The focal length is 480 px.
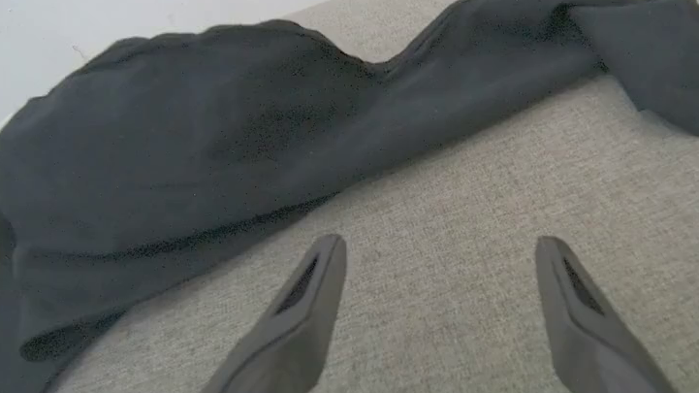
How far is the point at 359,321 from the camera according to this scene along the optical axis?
0.509 feet

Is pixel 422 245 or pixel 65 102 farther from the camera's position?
pixel 65 102

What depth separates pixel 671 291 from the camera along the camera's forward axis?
12.2 cm

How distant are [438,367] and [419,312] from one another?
1.8cm

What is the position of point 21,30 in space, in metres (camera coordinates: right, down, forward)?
(-0.319, -0.164, 0.525)

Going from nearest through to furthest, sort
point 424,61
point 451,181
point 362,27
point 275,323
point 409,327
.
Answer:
1. point 275,323
2. point 409,327
3. point 451,181
4. point 424,61
5. point 362,27

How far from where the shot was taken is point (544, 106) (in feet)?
0.61

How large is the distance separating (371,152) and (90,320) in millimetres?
113

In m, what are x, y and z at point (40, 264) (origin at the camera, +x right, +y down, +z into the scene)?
(-0.107, 0.024, 0.189)

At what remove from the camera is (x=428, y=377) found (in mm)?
136

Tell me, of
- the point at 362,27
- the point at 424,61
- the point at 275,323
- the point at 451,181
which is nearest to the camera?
the point at 275,323

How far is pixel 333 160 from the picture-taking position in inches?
7.05

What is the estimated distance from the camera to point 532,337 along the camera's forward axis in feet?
0.43

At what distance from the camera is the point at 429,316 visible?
0.15 meters

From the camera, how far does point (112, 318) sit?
19.1 cm

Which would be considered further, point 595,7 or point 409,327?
point 595,7

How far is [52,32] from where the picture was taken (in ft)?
1.74

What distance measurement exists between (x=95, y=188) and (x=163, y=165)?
26 millimetres

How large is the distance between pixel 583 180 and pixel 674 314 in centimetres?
5.5

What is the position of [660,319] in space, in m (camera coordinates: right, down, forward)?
(0.085, 0.034, 0.119)

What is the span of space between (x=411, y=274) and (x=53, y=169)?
0.13 metres

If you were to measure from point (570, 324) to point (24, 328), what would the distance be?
180 mm

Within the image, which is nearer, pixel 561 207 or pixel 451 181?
pixel 561 207
